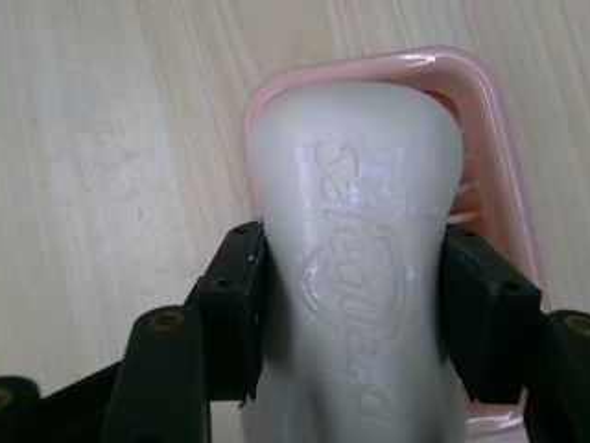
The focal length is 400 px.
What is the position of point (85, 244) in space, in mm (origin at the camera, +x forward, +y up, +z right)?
(160, -9, -82)

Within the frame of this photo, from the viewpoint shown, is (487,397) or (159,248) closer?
(487,397)

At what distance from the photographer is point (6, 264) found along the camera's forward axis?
16.0cm

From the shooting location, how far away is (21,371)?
156 millimetres

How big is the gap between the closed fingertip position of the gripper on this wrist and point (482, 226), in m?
0.06

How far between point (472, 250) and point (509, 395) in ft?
0.08

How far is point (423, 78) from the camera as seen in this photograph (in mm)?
129

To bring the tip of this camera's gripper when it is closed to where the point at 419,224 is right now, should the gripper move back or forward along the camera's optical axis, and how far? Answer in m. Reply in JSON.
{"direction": "back", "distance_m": 0.041}

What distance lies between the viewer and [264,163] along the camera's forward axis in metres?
0.08

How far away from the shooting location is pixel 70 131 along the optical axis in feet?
0.54

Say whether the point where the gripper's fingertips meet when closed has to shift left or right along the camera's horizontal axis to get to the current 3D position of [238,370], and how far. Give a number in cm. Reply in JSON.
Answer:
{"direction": "left", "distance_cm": 2.2}

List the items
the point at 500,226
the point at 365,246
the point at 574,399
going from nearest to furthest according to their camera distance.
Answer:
the point at 574,399 → the point at 365,246 → the point at 500,226

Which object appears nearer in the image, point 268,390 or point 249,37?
point 268,390

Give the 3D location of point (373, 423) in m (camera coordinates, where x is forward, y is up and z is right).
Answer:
(0.067, -0.034, 0.013)

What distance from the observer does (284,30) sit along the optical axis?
0.17m

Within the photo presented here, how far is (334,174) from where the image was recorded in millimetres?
72

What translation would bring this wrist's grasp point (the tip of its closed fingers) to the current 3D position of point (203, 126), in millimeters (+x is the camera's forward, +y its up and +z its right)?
(51, 45, -49)

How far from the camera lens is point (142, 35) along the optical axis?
167 millimetres

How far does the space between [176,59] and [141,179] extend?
52mm

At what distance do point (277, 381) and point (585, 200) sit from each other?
5.86 inches

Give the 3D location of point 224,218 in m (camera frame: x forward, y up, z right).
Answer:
(0.159, 0.001, -0.028)

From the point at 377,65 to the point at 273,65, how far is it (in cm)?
5.2

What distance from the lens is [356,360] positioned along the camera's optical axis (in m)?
0.07

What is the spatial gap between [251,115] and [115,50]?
82mm

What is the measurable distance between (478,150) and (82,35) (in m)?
0.16

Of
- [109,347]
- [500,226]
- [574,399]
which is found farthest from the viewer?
[109,347]

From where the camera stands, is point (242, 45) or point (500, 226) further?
point (242, 45)
